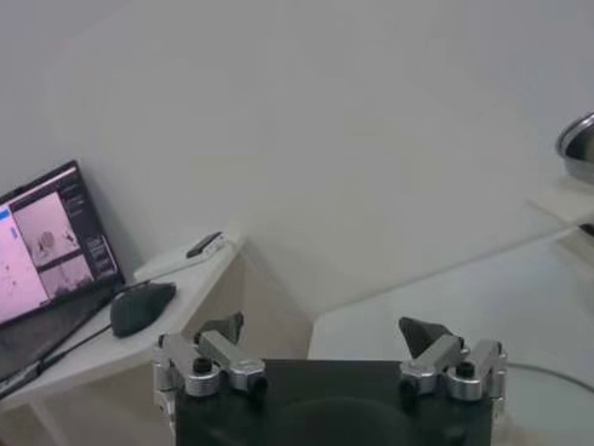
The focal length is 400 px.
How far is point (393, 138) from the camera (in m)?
0.655
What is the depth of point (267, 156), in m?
0.692
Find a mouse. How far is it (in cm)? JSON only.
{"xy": [140, 306], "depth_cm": 49.1}
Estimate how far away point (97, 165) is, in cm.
74.0
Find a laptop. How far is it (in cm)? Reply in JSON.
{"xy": [32, 249], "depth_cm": 77.6}
